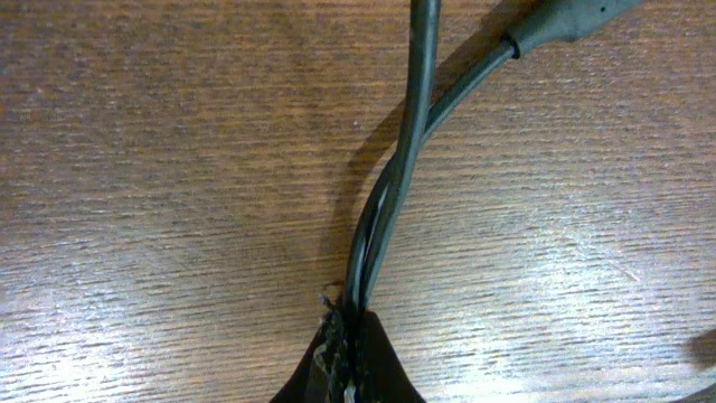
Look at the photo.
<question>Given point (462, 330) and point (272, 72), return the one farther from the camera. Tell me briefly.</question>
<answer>When point (462, 330) and point (272, 72) are compared by camera distance, the farther is point (462, 330).</answer>
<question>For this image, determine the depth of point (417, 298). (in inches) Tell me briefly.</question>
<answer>The depth of point (417, 298) is 4.0 inches.</answer>
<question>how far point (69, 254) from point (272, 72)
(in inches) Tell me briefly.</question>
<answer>Measured in 3D, the distance from point (69, 254) to point (272, 72) is 2.6 inches.</answer>
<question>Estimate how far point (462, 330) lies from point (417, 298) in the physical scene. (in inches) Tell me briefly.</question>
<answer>A straight line from point (417, 298) to point (462, 330) would be 0.7 inches long.</answer>
